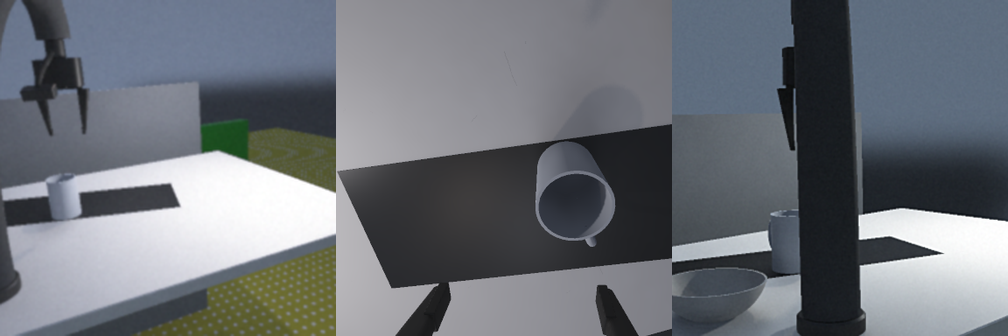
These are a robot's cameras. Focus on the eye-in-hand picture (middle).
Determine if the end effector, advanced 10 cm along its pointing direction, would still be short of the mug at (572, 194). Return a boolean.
True
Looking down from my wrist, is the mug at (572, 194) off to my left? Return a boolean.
False
